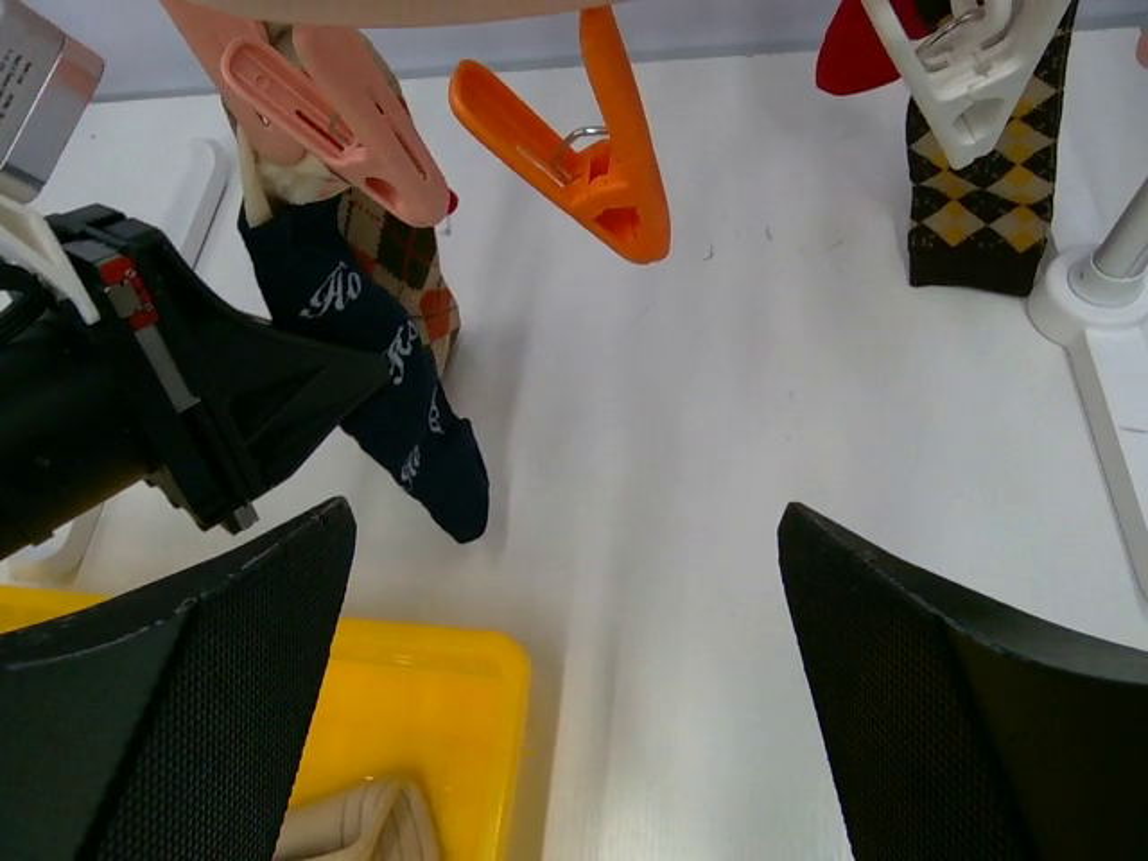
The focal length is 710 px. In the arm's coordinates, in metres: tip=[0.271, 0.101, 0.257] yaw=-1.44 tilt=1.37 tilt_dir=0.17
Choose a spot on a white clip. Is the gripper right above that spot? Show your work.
White clip: pixel (960, 72)
Going straight down, the gripper lands at: (666, 683)
Gap right in the image ≈ 0.086 m
Gap up in the image ≈ 0.069 m
Image right, in the arm's axes = (cos(yaw), sin(yaw)) = (cos(-1.44), sin(-1.44)) = (0.130, -0.991)
Image up, in the arm's axes = (-sin(yaw), cos(yaw)) = (0.991, 0.130)
Move = gap right * image right + gap up * image up = 0.086 * (0.130, -0.991) + 0.069 * (0.991, 0.130) = (0.080, -0.076) m
Target = tip + move = (0.271, 0.101) + (0.080, -0.076) = (0.351, 0.025) m
Distance to move = sqrt(0.080^2 + (-0.076)^2) = 0.110 m
Lined up (within 0.02 m)? 0.110 >= 0.02, so no
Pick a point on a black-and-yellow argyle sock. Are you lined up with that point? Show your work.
Black-and-yellow argyle sock: pixel (983, 189)
Going straight down, the gripper lands at: (666, 683)
Gap right in the image ≈ 0.200 m
Gap up in the image ≈ 0.255 m
Image right, in the arm's axes = (cos(yaw), sin(yaw)) = (cos(-1.44), sin(-1.44)) = (0.130, -0.991)
Image up, in the arm's axes = (-sin(yaw), cos(yaw)) = (0.991, 0.130)
Move = gap right * image right + gap up * image up = 0.200 * (0.130, -0.991) + 0.255 * (0.991, 0.130) = (0.279, -0.165) m
Target = tip + move = (0.271, 0.101) + (0.279, -0.165) = (0.550, -0.064) m
Distance to move = sqrt(0.279^2 + (-0.165)^2) = 0.324 m
Lined up (within 0.02 m)? 0.324 >= 0.02, so no
